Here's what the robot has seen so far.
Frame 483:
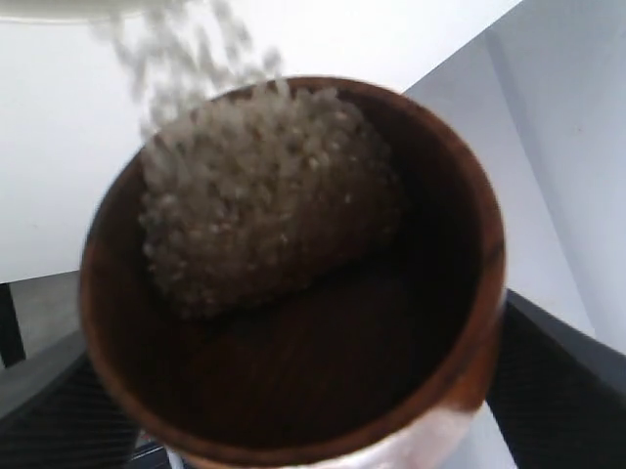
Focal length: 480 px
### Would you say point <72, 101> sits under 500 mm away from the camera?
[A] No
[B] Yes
B

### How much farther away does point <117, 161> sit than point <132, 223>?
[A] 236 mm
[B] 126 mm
A

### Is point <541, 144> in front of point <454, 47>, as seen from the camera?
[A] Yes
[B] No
B

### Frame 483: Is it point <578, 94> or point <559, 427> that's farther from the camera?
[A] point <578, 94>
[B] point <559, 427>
A

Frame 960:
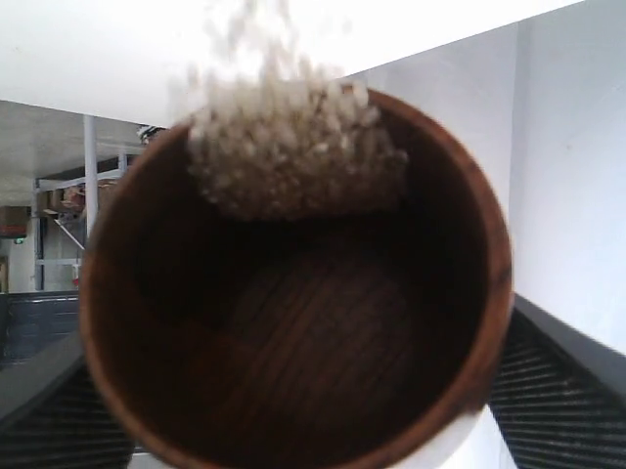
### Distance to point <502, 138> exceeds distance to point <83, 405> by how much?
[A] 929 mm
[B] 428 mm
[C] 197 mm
B

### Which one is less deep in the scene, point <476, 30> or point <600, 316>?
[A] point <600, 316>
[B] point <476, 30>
B

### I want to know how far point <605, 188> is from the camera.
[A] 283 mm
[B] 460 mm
B

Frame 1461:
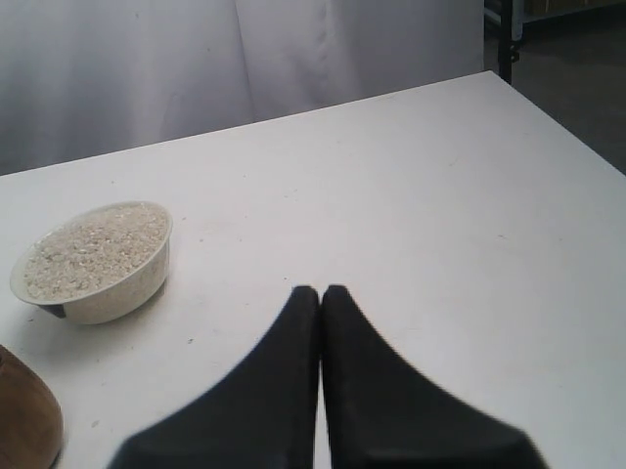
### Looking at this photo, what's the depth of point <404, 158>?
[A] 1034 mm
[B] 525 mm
B

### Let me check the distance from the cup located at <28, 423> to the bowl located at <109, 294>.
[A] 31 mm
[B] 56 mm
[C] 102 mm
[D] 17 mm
C

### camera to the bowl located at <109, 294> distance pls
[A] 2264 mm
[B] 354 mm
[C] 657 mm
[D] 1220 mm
B

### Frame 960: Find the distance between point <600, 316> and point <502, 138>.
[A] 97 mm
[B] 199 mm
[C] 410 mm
B

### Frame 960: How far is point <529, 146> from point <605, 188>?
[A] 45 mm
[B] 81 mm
B

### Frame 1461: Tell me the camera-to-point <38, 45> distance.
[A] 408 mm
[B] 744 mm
B

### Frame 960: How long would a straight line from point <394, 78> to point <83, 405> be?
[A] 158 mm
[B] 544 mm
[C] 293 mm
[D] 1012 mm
B

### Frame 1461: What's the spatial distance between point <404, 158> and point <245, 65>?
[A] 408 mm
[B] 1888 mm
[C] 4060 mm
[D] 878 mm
A

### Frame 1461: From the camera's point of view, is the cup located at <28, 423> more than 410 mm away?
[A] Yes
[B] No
B

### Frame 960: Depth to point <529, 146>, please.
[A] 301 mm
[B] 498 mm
B

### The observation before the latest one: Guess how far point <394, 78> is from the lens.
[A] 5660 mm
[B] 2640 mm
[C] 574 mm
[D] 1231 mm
C

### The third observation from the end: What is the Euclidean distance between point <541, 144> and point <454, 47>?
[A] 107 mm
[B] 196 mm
B

